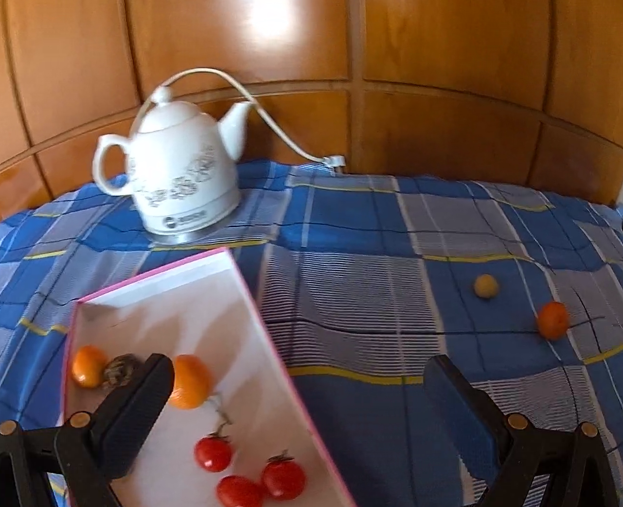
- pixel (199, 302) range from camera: 28 cm
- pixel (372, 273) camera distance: 31 cm
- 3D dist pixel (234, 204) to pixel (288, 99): 20 cm
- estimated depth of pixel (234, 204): 40 cm
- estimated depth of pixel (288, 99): 44 cm
